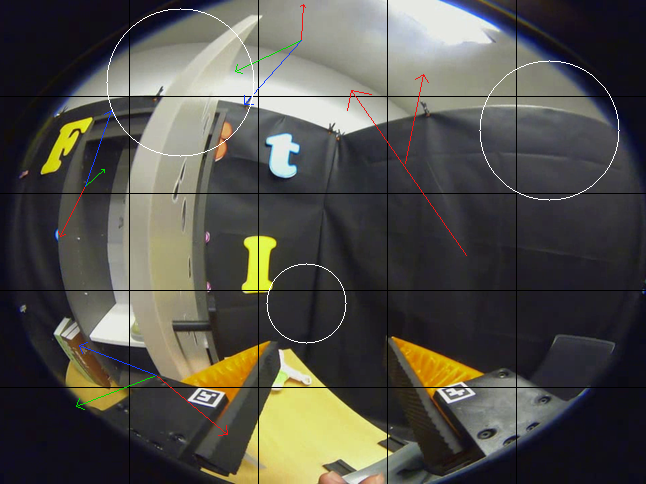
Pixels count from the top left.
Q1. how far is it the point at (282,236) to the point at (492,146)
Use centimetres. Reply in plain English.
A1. In the real scene, the point at (282,236) and the point at (492,146) are separated by 106.0 centimeters, point to point.

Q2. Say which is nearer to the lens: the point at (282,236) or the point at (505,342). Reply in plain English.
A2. Looking at the point at (282,236) and the point at (505,342), the camera sits closer to the point at (505,342).

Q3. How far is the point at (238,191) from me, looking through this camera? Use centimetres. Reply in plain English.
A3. The z-distance from the camera to the point at (238,191) is 95.2 centimeters.

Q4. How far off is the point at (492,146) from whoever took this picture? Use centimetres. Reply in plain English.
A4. The depth at the point at (492,146) is 57.4 centimeters.

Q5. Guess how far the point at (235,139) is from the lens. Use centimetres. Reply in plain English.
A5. From the viewpoint of this photo, the point at (235,139) is 90.7 centimeters away.

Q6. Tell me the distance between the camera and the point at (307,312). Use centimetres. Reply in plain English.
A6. From the viewpoint of this photo, the point at (307,312) is 119.5 centimeters away.

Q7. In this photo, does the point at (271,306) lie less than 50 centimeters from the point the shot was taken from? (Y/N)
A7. N

